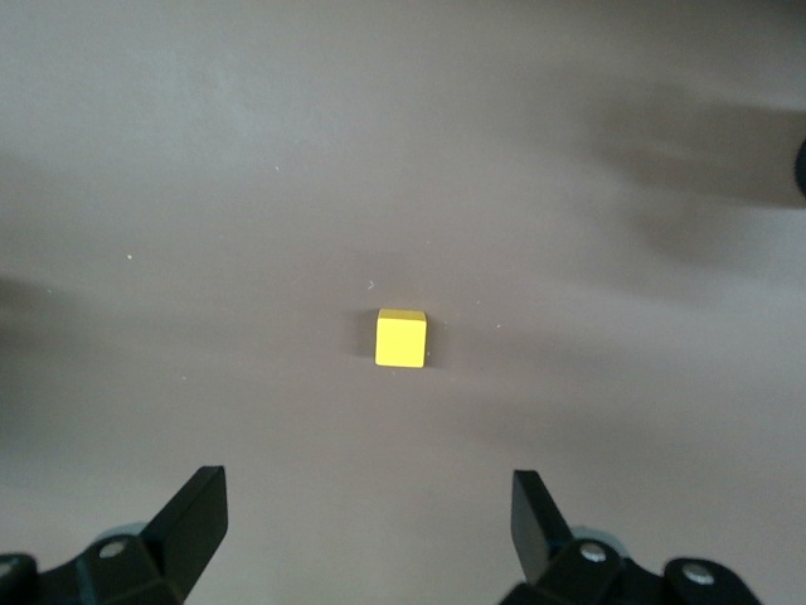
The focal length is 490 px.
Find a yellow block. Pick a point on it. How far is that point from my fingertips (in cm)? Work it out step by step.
Where the fingertips would meet: pixel (374, 482), depth ≈ 16.4 cm
Yellow block: pixel (401, 328), depth ≈ 49.4 cm
Forward = object depth - fingertip depth = 49.4 - 16.4 = 33.0 cm
Right of the fingertips ≈ 0.6 cm
Down from the fingertips ≈ -3.6 cm
Straight-line distance = √(forward² + right² + down²) = √(33.0² + 0.6² + (-3.6)²) = 33.2 cm
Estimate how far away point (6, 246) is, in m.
0.53
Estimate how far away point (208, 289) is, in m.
0.54
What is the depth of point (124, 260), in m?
0.53
